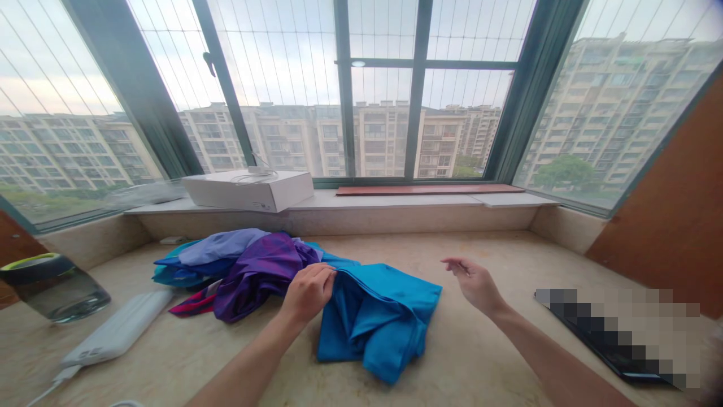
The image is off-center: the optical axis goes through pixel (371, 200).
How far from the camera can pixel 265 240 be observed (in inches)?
19.31

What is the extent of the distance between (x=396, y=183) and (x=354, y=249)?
18.18 inches

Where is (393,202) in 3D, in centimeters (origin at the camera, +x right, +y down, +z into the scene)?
(8.6, 1.0, 68.5)

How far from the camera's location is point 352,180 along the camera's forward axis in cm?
87.4

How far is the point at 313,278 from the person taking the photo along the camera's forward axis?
33.8 centimetres

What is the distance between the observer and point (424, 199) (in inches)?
27.84

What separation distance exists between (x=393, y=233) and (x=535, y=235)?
0.565m

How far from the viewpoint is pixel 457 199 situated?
0.704 metres

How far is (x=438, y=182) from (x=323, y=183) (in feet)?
1.844

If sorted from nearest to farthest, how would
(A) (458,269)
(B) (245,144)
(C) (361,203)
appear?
1. (A) (458,269)
2. (C) (361,203)
3. (B) (245,144)

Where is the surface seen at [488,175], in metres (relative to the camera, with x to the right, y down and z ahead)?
(0.645, -0.178, 0.977)

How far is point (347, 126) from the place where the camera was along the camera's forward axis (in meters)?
0.767

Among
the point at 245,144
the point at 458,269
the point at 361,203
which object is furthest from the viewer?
the point at 245,144

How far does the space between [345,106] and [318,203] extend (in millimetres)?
542

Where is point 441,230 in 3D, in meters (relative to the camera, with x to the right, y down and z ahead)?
(0.290, 0.164, 0.731)

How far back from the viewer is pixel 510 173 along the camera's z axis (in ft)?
2.904

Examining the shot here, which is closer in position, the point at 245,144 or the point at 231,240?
the point at 231,240

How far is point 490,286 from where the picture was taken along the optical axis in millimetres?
314

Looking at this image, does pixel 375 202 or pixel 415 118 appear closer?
pixel 375 202

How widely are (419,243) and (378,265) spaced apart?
0.226 m

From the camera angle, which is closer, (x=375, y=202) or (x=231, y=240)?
(x=231, y=240)

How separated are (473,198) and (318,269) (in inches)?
25.79

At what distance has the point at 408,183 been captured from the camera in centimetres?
87.6
